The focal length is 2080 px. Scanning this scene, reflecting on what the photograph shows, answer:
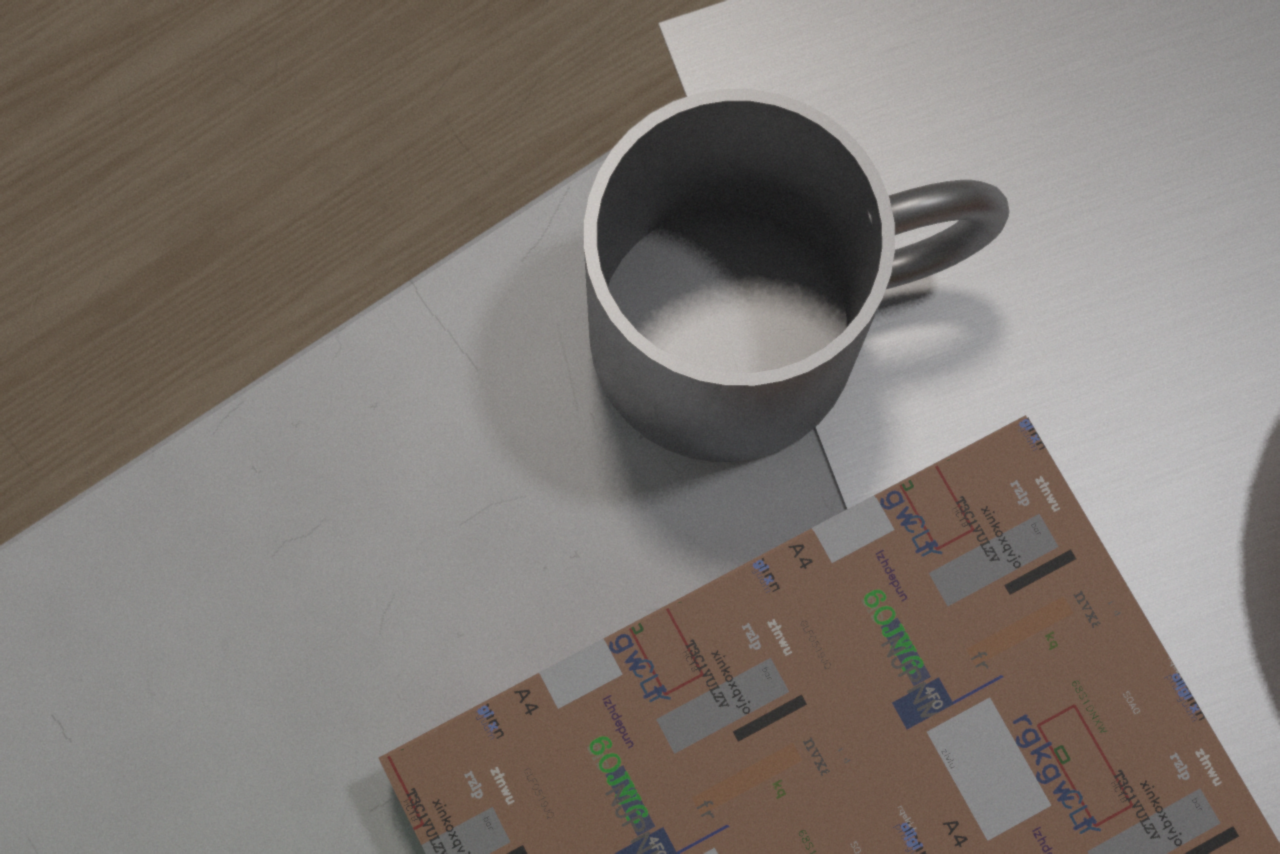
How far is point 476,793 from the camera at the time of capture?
523 millimetres

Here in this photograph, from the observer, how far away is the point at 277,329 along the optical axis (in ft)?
3.993

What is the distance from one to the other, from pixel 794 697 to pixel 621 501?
7.8 cm

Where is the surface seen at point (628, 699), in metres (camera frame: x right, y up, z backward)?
(-0.003, -0.069, -0.529)

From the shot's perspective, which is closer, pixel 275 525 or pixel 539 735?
pixel 539 735

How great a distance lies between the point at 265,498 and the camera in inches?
22.45

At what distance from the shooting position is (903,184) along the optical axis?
0.591 meters

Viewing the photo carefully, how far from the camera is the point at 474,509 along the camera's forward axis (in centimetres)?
57.0

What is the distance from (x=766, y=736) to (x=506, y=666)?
0.077m

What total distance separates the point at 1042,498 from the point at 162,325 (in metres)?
0.781

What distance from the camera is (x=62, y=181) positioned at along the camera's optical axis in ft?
4.058

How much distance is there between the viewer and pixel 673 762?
1.723 feet

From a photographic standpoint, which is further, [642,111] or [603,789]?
[642,111]

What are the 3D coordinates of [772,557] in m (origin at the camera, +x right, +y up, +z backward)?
(0.034, -0.034, -0.537)

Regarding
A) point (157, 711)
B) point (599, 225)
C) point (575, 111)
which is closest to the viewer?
point (599, 225)

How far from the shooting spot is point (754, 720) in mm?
528

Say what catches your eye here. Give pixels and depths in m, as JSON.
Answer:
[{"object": "mug", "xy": [751, 267], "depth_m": 0.580}]

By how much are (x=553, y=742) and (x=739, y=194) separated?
6.22 inches
